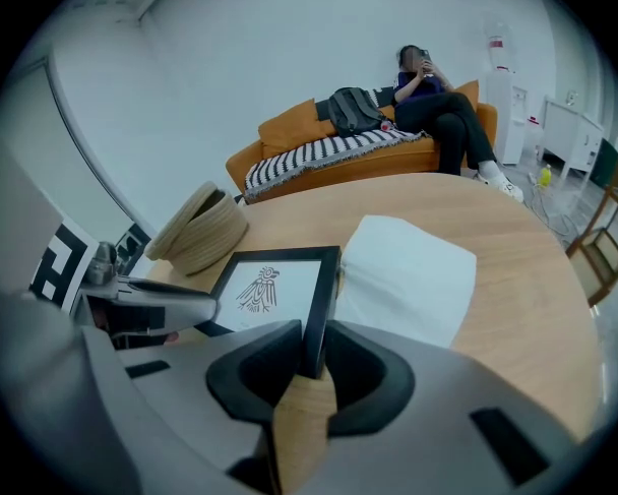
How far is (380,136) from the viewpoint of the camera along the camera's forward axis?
679 mm

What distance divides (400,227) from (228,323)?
7.53 inches

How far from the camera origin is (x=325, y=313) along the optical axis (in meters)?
0.114

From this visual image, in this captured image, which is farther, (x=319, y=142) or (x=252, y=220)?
(x=319, y=142)

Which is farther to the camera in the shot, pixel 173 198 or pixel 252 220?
pixel 173 198

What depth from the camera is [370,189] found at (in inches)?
9.36

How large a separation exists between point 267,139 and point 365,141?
2.580ft

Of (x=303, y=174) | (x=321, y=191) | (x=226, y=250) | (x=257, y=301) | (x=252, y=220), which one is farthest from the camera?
(x=303, y=174)

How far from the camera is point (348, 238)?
18.8cm

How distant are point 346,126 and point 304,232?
38.44 inches

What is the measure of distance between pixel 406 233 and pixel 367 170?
2.636ft

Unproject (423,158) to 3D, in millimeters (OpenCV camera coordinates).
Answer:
(611, -483, 633)

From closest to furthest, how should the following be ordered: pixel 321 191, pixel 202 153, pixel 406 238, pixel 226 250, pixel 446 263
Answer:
pixel 446 263 < pixel 406 238 < pixel 226 250 < pixel 321 191 < pixel 202 153

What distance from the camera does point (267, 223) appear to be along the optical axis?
10.98 inches

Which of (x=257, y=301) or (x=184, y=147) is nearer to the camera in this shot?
(x=257, y=301)

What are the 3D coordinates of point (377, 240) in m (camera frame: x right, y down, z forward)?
(0.060, -0.006, 0.127)

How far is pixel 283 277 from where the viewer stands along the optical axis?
0.472 ft

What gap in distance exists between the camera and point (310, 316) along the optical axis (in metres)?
0.117

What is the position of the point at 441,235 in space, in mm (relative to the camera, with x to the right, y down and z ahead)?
(151, -14, 140)

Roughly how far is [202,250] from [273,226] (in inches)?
5.32

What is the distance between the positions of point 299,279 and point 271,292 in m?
0.030

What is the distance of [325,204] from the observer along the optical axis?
251 mm

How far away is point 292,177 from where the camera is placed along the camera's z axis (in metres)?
0.851
